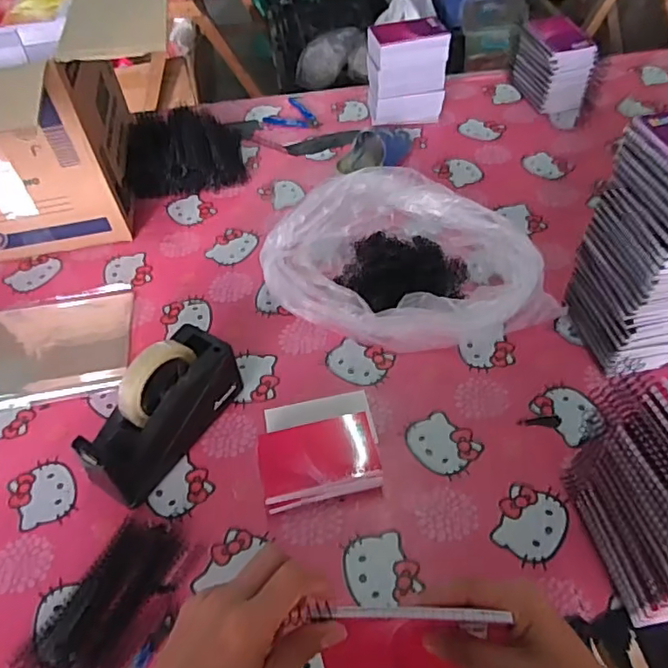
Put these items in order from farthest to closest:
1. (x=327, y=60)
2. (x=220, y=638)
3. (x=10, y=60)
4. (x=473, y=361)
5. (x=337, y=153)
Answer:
1. (x=327, y=60)
2. (x=337, y=153)
3. (x=10, y=60)
4. (x=473, y=361)
5. (x=220, y=638)

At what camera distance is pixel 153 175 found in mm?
1064

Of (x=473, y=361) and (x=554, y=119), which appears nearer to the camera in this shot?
(x=473, y=361)

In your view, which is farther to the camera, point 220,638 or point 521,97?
point 521,97

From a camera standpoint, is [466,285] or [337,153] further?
[337,153]

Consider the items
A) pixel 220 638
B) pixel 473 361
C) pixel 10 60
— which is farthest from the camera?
pixel 10 60

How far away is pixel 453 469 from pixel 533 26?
912 mm

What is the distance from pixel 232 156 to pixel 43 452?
2.076ft

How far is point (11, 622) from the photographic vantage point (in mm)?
602

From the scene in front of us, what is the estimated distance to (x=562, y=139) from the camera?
1096 mm

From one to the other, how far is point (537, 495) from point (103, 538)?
500 mm

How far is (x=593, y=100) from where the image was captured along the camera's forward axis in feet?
3.764

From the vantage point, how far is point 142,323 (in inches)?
33.80

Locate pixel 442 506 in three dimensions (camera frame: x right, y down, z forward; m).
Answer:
(0.124, 0.196, 0.645)

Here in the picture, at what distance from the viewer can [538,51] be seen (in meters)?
1.107

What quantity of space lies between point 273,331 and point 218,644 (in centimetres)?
54.0

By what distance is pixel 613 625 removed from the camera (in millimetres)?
558

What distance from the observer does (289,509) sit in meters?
0.657

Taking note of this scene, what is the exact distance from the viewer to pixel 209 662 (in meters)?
0.328

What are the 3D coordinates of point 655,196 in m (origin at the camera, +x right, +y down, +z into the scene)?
(0.334, -0.143, 0.590)

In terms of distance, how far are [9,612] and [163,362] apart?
306 millimetres

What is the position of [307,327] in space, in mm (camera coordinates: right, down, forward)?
(-39, -10, 837)

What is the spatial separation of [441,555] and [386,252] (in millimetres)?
437
